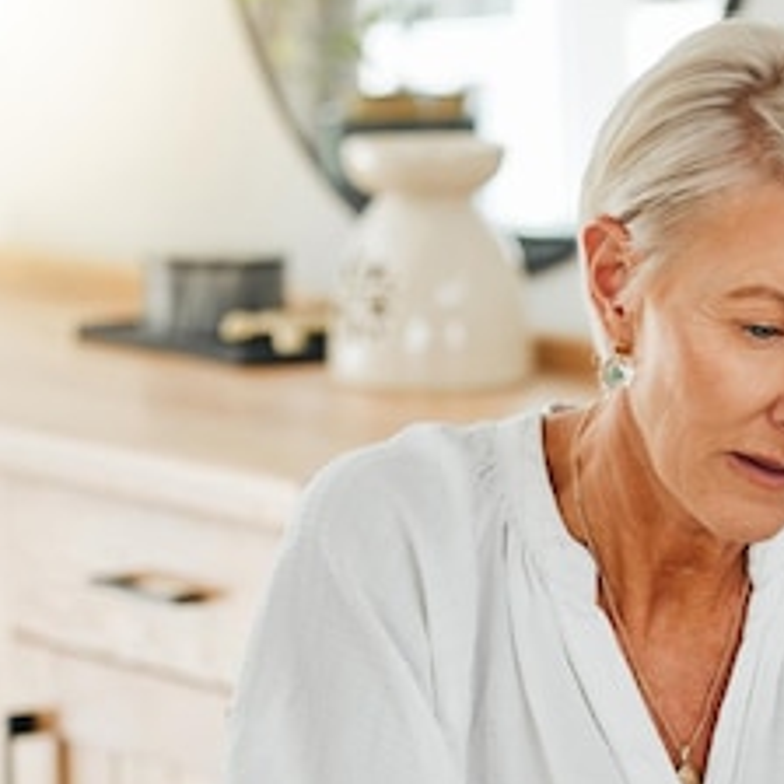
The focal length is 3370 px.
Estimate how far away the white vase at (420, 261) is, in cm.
323.8
